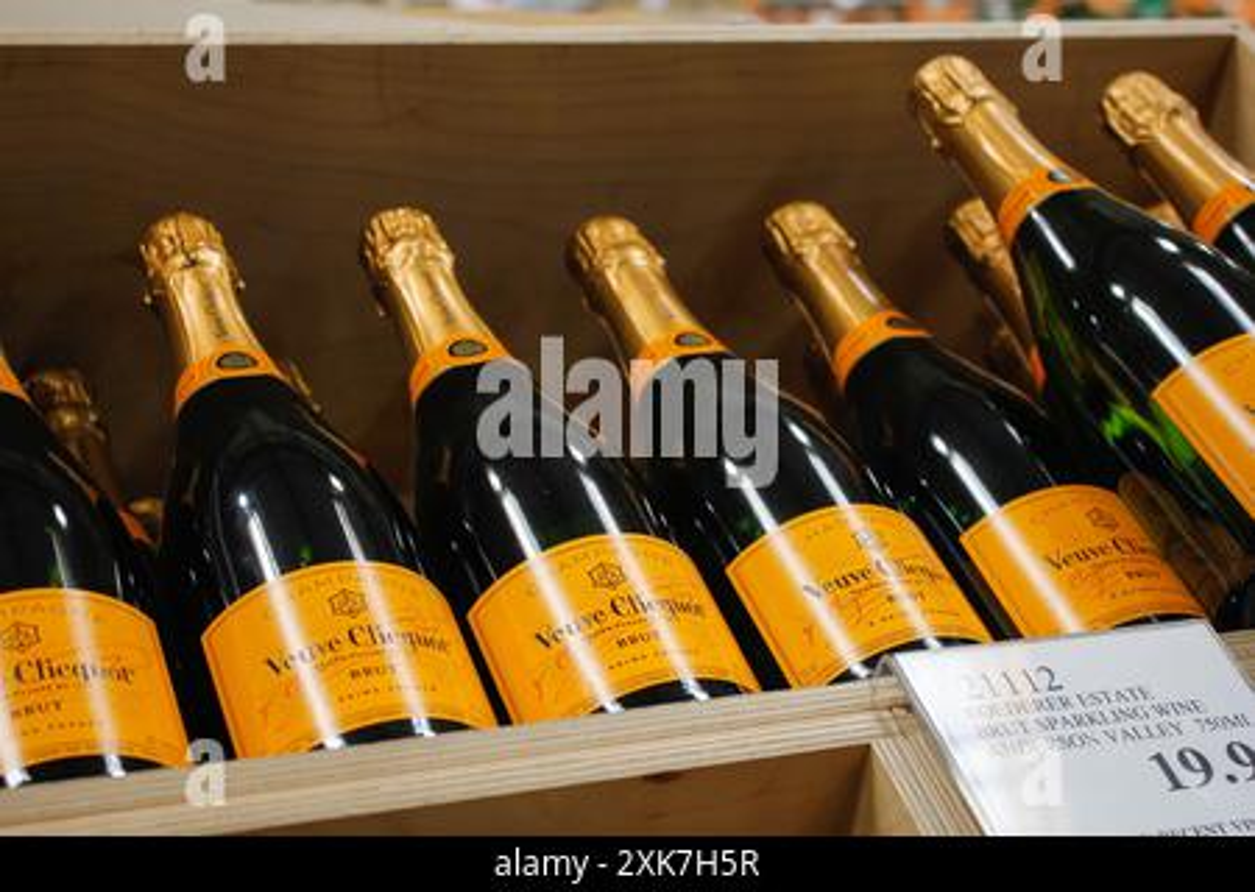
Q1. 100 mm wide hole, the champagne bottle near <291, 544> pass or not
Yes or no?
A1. yes

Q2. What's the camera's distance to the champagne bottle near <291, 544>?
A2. about 769 mm

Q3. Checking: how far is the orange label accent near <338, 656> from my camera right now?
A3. about 684 mm

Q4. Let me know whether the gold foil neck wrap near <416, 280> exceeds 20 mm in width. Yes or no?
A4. yes

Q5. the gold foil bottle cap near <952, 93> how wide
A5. about 32 mm

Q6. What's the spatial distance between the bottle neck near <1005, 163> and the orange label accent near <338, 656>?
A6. about 362 mm

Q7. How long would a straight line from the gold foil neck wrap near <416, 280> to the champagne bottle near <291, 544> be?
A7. about 134 mm

